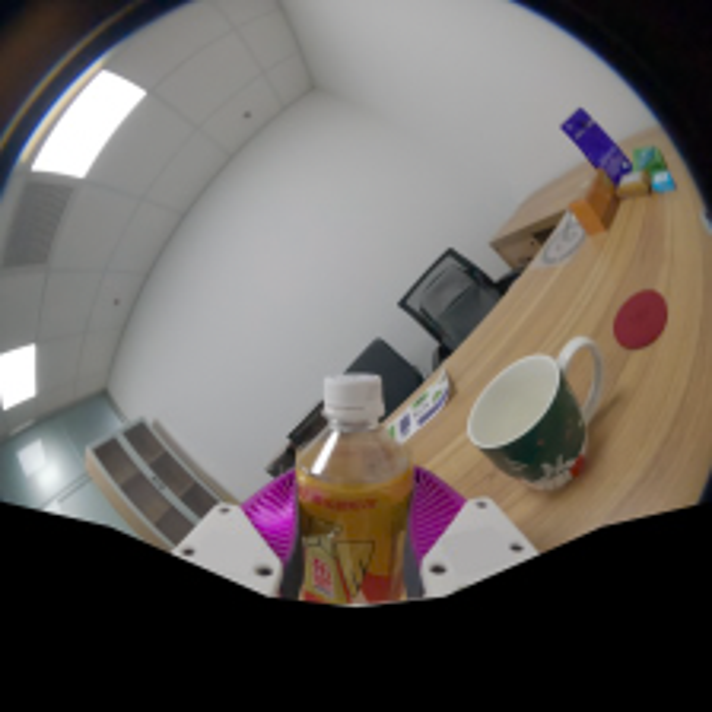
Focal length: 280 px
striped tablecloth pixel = Not in frame
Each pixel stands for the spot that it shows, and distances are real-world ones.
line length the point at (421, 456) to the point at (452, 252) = 120cm
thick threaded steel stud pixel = Not found
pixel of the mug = (532, 414)
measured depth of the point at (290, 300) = 167cm
